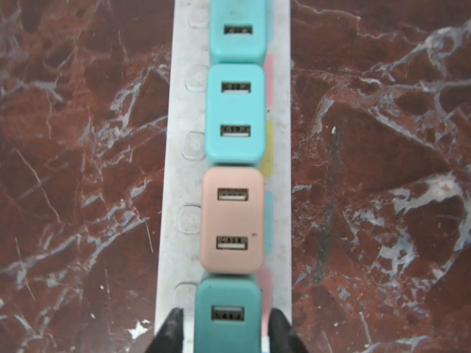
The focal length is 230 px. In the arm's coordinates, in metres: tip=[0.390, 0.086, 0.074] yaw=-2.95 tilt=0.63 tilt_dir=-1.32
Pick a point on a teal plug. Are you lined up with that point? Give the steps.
Teal plug: at (227, 335)
Going straight down, the gripper lands at: (220, 319)
Offset right in the picture ≈ 0.003 m
Offset up in the picture ≈ -0.001 m
Picture right, in the arm's axes = (cos(yaw), sin(yaw)) = (cos(-2.95), sin(-2.95)) = (-0.982, -0.190)
Picture up, in the arm's axes = (-sin(yaw), cos(yaw)) = (0.190, -0.982)
Move = offset right × picture right + offset up × picture up = 0.003 × (-0.982, -0.190) + (-0.001) × (0.190, -0.982) = (-0.003, 0.000) m
Goal = tip + move = (0.390, 0.086) + (-0.003, 0.000) = (0.387, 0.086) m
Length of the move = √((-0.003)² + 0.000²) = 0.003 m
Lined up (within 0.02 m)? 0.003 < 0.02, so yes
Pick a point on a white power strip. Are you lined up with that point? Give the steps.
White power strip: at (178, 182)
Going straight down, the gripper lands at: (220, 319)
Offset right in the picture ≈ -0.027 m
Offset up in the picture ≈ 0.061 m
Picture right, in the arm's axes = (cos(yaw), sin(yaw)) = (cos(-2.95), sin(-2.95)) = (-0.982, -0.190)
Picture up, in the arm's axes = (-sin(yaw), cos(yaw)) = (0.190, -0.982)
Move = offset right × picture right + offset up × picture up = -0.027 × (-0.982, -0.190) + 0.061 × (0.190, -0.982) = (0.038, -0.055) m
Goal = tip + move = (0.390, 0.086) + (0.038, -0.055) = (0.428, 0.031) m
Length of the move = √(0.038² + (-0.055)²) = 0.067 m
Lined up (within 0.02 m)? 0.067 ≥ 0.02, so no
